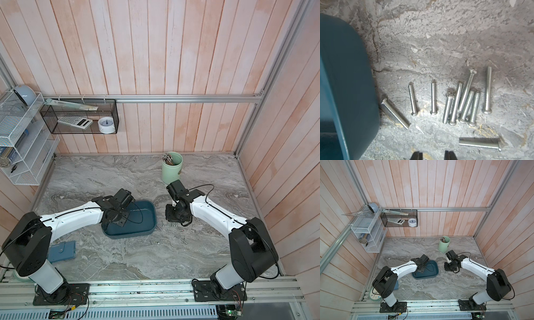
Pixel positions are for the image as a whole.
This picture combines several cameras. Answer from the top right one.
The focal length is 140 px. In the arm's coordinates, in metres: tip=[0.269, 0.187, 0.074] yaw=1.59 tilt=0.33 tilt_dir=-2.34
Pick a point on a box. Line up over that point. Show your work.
Box: pixel (344, 74)
Where the gripper would land: (450, 113)
Error right in the image ~ -0.081 m
Error up in the image ~ 0.046 m
Image right, in the arm's axes = (cos(yaw), sin(yaw)) = (cos(1.59), sin(1.59)) = (-0.019, 1.000)
Image up, in the arm's axes = (-sin(yaw), cos(yaw)) = (-1.000, -0.019)
Move = error right * image right + error up * image up = -0.081 * (-0.019, 1.000) + 0.046 * (-1.000, -0.019) = (-0.044, -0.082) m
New position = tip + move = (0.269, 0.187) + (-0.044, -0.082) = (0.225, 0.105) m
Length of the move = sqrt((-0.044)**2 + (-0.082)**2) = 0.093 m
Already lined up (within 0.02 m)? 0.093 >= 0.02, so no
